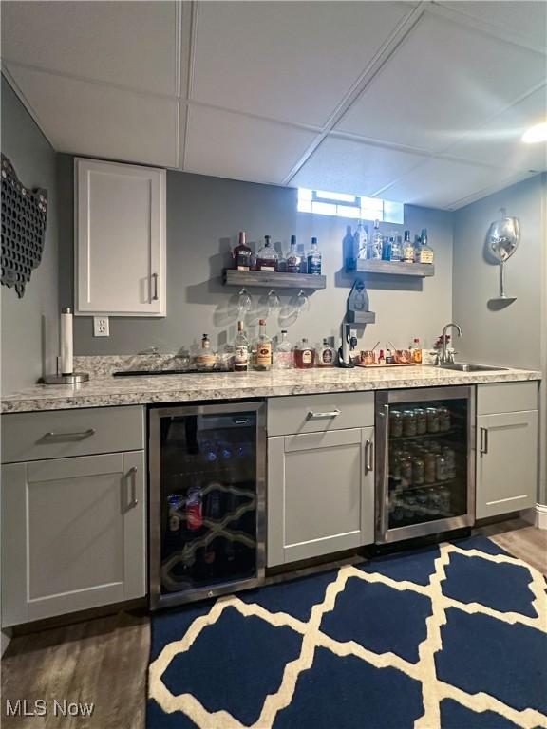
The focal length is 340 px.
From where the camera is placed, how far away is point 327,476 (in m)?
1.69

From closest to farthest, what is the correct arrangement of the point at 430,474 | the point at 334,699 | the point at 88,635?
the point at 334,699 < the point at 88,635 < the point at 430,474

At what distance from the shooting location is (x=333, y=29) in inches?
45.1

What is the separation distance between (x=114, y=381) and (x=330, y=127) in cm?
170

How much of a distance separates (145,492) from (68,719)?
677 mm

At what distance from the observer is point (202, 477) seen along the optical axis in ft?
5.20

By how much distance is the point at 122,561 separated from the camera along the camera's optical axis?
4.56ft

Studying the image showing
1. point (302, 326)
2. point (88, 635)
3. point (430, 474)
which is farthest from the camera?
point (302, 326)

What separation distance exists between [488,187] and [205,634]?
3077 mm

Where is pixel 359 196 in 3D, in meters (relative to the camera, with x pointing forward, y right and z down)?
(2.53, 0.64, -1.25)

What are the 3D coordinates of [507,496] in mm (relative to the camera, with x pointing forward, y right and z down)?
(2102, 1450, 821)

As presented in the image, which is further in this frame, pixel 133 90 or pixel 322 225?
pixel 322 225

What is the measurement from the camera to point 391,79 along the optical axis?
4.49ft

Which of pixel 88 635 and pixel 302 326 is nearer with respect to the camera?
pixel 88 635

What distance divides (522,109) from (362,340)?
150 centimetres

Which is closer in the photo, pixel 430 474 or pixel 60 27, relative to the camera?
pixel 60 27

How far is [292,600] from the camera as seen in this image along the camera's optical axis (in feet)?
4.99

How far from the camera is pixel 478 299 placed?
2.57 m

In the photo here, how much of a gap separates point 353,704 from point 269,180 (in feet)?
8.47

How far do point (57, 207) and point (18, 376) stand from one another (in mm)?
1021

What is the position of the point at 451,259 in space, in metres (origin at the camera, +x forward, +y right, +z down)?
(2.80, 1.47, -0.87)

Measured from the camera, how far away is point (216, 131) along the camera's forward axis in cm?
169

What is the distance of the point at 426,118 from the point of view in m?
1.61
